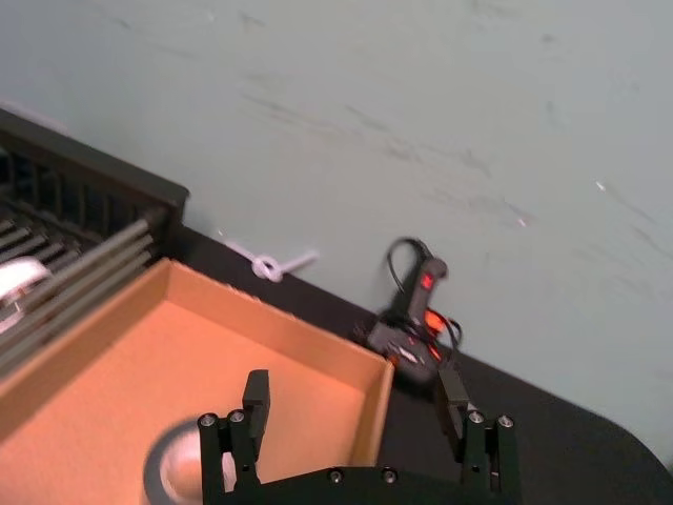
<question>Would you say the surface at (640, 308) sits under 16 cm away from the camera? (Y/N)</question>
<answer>N.</answer>
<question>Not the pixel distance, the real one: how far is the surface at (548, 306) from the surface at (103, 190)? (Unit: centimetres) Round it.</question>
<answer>39</answer>
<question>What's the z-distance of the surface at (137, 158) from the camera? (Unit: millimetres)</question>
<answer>436</answer>
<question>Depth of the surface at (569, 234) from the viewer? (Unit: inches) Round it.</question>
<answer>13</answer>
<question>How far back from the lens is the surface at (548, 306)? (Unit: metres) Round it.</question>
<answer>0.37</answer>
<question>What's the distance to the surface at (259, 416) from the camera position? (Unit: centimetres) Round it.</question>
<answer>16</answer>
